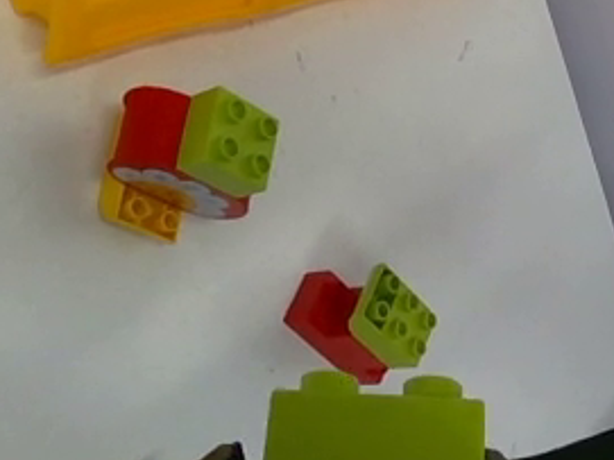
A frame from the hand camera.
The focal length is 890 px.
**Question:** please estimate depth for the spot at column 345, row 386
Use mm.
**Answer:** 131 millimetres.

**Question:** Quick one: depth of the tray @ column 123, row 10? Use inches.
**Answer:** 14.8 inches.

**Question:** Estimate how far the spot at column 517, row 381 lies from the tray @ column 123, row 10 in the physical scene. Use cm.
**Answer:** 36.5 centimetres.

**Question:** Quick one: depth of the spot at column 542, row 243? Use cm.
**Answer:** 63.8 centimetres.

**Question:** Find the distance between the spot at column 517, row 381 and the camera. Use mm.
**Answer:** 599 millimetres.

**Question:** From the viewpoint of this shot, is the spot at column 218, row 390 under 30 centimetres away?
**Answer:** No.

